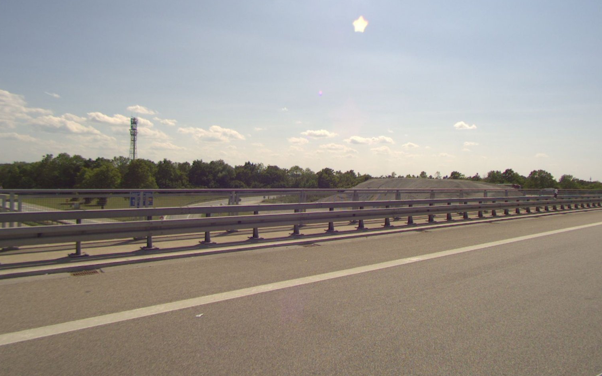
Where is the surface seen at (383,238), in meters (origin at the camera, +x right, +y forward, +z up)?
(2.28, 10.99, -1.33)

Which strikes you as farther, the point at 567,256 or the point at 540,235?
the point at 540,235

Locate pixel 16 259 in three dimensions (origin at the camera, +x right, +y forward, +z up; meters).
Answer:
(-4.98, 6.80, -1.21)

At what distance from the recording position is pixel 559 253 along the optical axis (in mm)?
8845

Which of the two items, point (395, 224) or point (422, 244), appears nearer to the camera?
point (422, 244)

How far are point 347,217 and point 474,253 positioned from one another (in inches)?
150

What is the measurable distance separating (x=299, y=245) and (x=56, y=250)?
5.10 metres

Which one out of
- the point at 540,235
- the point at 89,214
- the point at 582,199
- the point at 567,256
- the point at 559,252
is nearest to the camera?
the point at 89,214

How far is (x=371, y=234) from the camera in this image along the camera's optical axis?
11475 mm

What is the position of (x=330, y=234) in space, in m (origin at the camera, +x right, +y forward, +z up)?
(0.83, 11.00, -1.23)

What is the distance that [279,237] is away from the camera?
1013cm

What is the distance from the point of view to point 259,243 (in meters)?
9.22

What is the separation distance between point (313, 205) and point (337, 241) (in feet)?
4.18

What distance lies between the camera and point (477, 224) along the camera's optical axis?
15118mm

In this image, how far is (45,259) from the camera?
6.93 m

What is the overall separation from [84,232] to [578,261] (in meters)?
9.44

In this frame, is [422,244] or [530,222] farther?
[530,222]

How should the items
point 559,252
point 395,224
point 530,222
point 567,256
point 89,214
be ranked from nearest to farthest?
point 89,214, point 567,256, point 559,252, point 395,224, point 530,222

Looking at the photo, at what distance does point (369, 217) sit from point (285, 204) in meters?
3.14

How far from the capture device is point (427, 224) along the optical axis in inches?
546

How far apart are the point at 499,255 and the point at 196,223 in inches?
256

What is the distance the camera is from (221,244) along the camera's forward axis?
8.94 meters

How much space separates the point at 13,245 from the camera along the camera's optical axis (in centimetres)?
641
